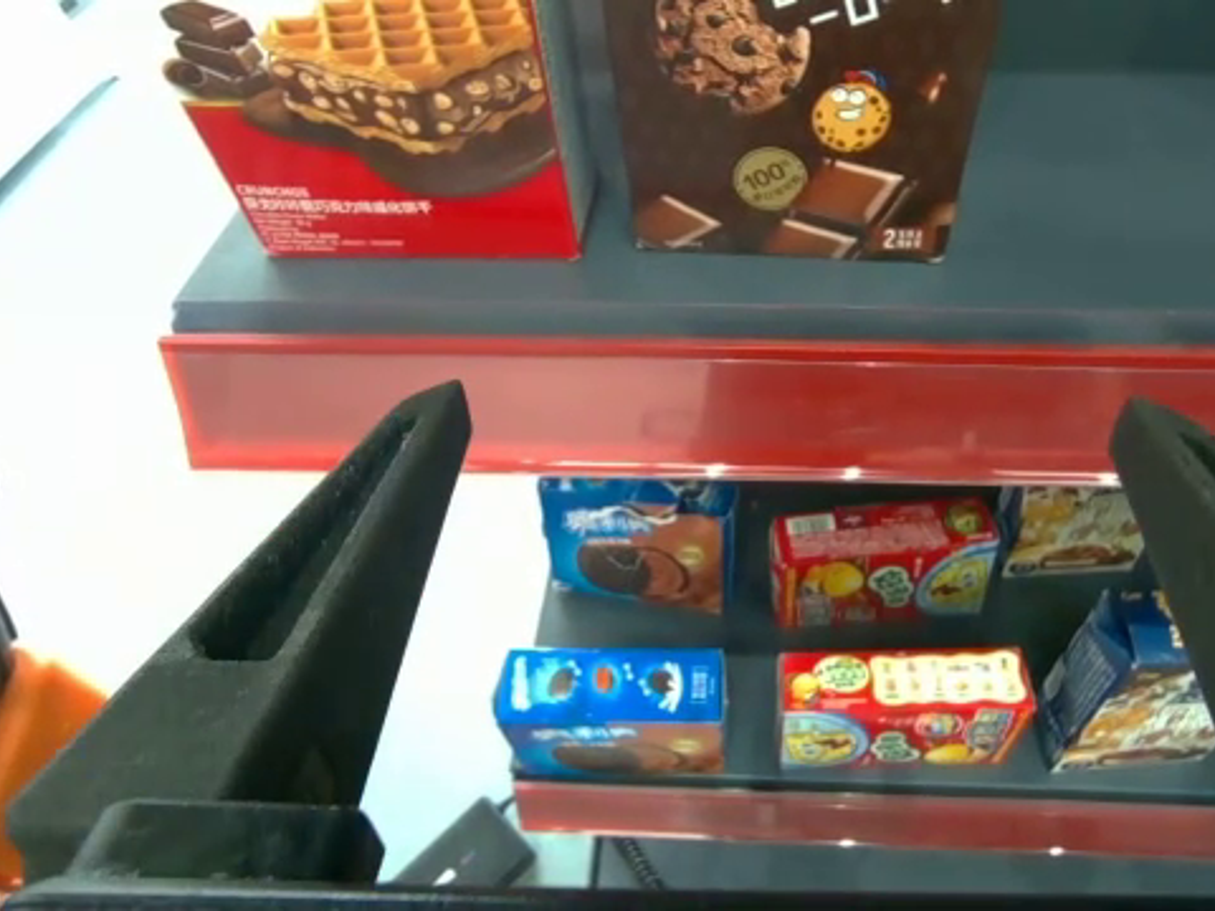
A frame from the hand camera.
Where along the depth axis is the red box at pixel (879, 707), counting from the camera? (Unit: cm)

47.1 cm

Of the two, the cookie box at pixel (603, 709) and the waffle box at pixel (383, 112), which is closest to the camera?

the waffle box

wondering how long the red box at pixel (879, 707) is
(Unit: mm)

143 mm

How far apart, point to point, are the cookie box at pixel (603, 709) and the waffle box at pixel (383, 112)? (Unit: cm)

34.9 cm

